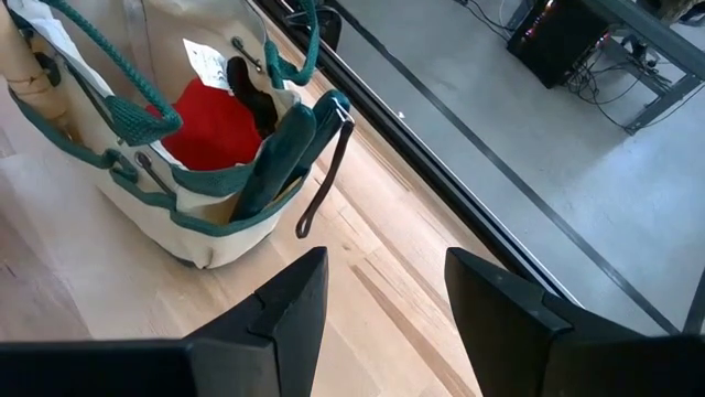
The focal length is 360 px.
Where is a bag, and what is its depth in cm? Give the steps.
Location: (177, 199)
Edges: (44, 134), (349, 134)
Size in pixels = 349 - 44 = 305 px
True size ≈ 16.9 cm
Depth = focal length * true size / size in pixels = 360 * 16.9 / 305 = 19.9 cm
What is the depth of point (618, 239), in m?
1.878
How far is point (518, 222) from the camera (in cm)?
171.8
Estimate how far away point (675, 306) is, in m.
1.751
